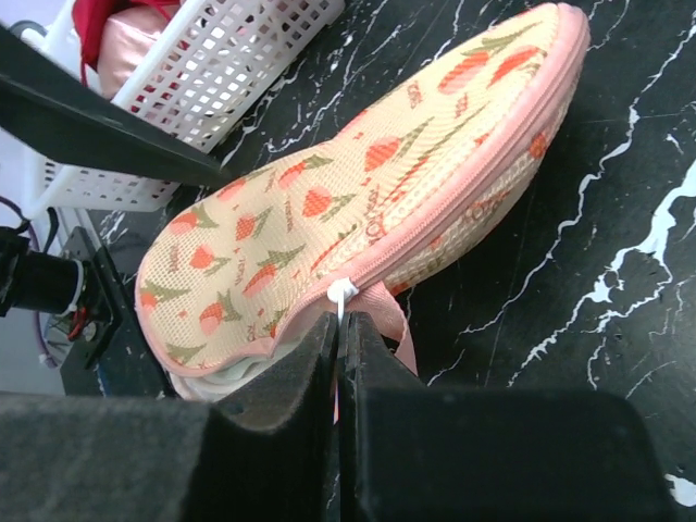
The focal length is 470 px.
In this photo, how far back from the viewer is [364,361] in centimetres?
9.8

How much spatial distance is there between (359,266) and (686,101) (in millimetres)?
170

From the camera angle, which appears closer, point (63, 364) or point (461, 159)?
point (461, 159)

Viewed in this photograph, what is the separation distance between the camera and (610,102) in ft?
0.723

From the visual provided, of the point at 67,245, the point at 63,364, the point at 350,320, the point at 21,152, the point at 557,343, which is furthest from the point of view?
the point at 21,152

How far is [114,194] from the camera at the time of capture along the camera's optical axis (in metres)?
0.422

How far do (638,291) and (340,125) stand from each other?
0.733ft

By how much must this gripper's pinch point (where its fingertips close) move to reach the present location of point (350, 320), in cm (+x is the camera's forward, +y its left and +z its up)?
(-1.6, -0.3, 0.2)

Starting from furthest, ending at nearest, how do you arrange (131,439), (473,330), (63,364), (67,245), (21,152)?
(21,152)
(67,245)
(63,364)
(473,330)
(131,439)

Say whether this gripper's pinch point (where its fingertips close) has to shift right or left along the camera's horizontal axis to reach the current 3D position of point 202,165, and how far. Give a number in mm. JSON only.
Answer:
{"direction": "left", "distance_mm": 48}

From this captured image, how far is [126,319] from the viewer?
464 millimetres

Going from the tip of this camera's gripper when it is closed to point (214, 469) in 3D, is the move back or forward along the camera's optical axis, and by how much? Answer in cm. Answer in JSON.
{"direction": "back", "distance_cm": 11.0}

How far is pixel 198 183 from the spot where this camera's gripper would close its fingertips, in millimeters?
76

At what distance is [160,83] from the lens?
34.3cm

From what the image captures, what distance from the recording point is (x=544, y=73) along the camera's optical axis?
5.75 inches

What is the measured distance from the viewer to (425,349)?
24.8cm

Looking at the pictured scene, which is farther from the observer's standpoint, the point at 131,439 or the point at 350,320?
the point at 350,320

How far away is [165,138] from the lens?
15.7 cm

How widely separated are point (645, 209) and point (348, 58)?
0.241 metres

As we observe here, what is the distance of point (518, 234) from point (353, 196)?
0.089 metres

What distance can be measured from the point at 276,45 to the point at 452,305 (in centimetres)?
25.0

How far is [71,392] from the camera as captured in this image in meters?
0.496

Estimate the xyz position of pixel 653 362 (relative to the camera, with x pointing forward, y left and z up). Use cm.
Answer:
(18.2, -12.2, -4.1)

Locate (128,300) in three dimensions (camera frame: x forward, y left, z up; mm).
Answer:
(475, 217, -40)

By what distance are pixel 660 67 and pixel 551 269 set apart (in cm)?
10.5

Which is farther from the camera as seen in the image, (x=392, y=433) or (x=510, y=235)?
(x=510, y=235)

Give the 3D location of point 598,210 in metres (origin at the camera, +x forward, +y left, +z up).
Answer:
(0.211, -0.115, 0.023)
